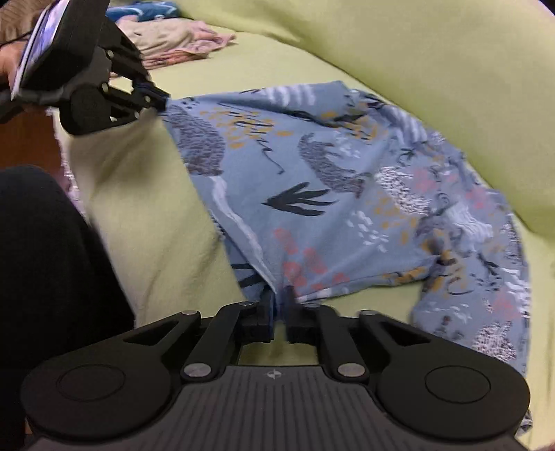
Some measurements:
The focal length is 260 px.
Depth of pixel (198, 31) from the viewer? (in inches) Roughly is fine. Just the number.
18
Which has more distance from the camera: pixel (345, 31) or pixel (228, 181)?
pixel (345, 31)
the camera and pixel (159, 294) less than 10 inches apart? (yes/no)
Yes.
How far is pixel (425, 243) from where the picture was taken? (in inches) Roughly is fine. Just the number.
8
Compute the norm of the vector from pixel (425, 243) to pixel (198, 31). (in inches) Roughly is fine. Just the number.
25
